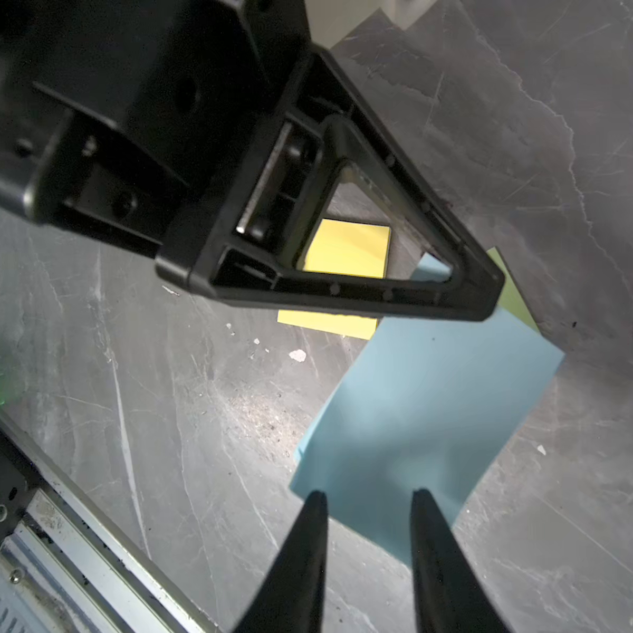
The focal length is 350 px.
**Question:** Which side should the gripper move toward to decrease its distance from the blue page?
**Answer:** Right.

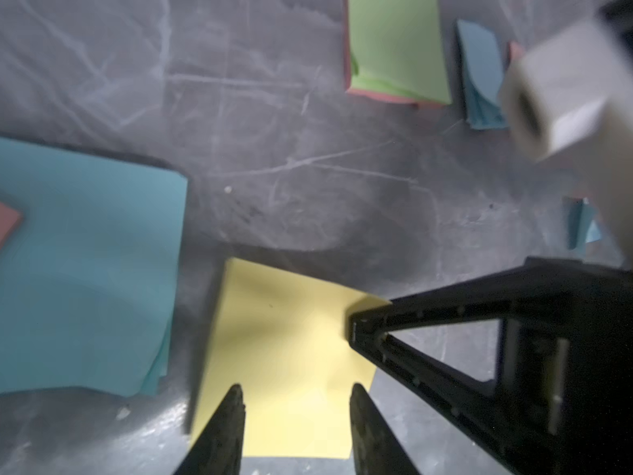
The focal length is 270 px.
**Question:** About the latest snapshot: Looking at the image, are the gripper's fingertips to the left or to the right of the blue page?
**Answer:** Right.

